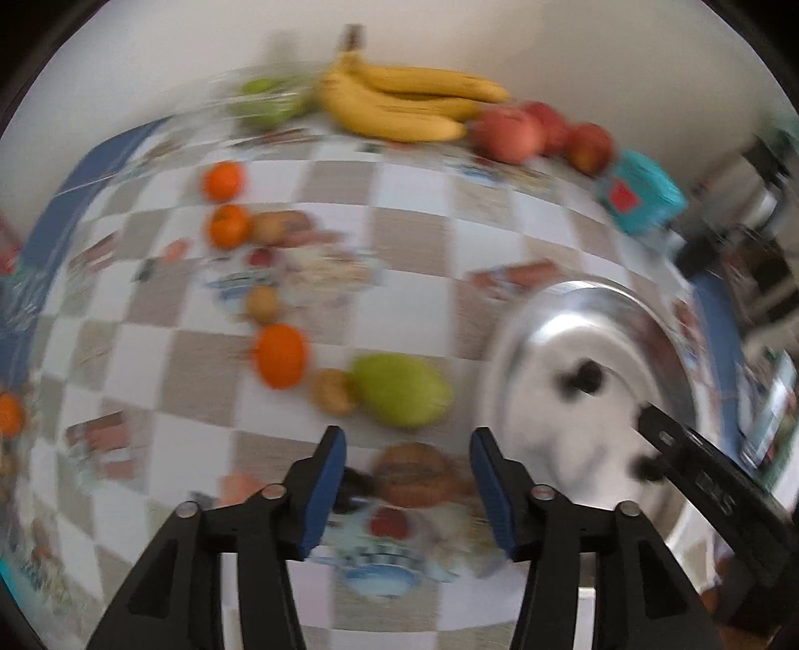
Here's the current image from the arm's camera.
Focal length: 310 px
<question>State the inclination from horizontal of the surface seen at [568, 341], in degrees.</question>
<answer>8 deg</answer>
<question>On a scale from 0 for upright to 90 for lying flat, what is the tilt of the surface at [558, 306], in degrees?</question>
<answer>33 deg</answer>
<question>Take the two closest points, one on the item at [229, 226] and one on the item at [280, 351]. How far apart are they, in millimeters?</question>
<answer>89 mm</answer>
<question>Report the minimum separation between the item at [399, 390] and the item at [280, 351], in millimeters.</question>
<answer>26 mm</answer>
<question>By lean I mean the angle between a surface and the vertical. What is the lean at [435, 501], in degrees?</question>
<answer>90 deg</answer>
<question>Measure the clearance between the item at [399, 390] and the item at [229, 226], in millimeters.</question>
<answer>133 mm</answer>
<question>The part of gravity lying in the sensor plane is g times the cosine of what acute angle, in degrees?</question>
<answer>65 deg</answer>
